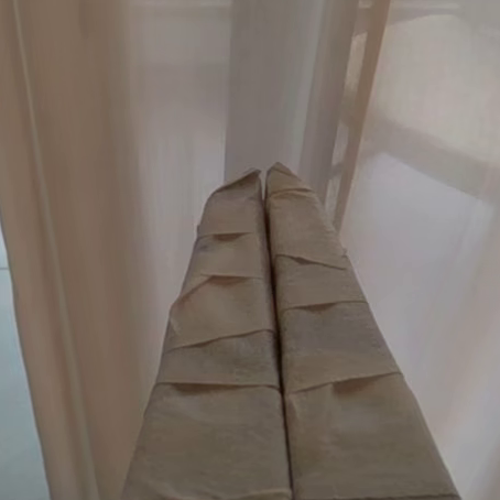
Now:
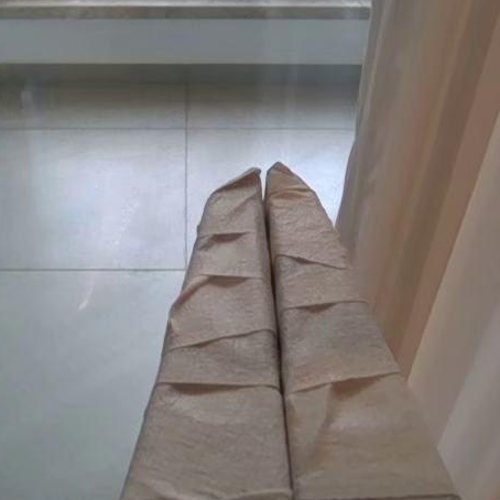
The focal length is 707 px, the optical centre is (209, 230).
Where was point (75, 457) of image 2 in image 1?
out of view
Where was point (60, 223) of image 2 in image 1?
out of view
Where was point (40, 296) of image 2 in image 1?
out of view
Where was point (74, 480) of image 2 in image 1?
out of view
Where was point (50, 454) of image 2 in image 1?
out of view
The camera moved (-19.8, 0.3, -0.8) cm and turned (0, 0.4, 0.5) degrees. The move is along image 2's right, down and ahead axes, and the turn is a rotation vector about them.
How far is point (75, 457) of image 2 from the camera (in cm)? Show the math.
Match in image 1: out of view, so can't triangulate
Estimated depth ≈ 129.2 cm
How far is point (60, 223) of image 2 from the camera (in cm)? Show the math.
Match in image 1: out of view, so can't triangulate
Estimated depth ≈ 170.9 cm
